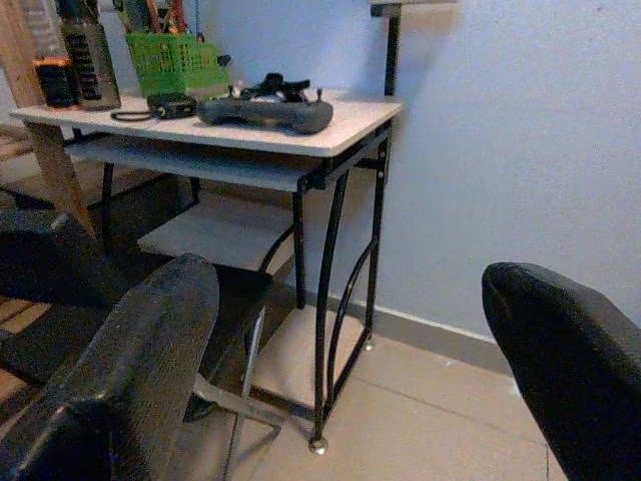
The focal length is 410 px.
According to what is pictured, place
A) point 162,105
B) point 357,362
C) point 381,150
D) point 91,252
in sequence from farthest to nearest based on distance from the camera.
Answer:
point 357,362, point 381,150, point 162,105, point 91,252

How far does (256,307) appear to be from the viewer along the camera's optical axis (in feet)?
2.325

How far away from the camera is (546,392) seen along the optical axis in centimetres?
7.7

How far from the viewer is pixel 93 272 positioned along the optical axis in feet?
1.079

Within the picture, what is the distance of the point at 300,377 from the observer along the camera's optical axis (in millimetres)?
987

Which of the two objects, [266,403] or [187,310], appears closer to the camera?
[187,310]

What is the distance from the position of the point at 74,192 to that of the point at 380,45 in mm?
728

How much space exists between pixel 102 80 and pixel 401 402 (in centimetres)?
95.6

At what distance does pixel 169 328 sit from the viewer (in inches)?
2.76

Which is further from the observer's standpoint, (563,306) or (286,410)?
(286,410)

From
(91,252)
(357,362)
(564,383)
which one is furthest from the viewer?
(357,362)

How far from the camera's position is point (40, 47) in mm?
855

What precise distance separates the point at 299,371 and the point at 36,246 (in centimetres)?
79.5

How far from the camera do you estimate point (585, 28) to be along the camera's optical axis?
0.681m

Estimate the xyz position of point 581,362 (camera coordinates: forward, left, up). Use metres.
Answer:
(0.067, -0.043, -0.021)

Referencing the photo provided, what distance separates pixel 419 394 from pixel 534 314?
1046 mm

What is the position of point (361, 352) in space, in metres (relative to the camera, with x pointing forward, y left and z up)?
(1.113, -0.110, -0.318)

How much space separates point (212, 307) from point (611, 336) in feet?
0.260

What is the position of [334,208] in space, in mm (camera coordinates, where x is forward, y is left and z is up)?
(682, -22, 46)

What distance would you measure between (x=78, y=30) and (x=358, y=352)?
932 millimetres

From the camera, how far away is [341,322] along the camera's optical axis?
86.5 centimetres

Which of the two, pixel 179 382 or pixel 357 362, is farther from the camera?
pixel 357 362

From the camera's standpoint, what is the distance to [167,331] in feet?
0.227
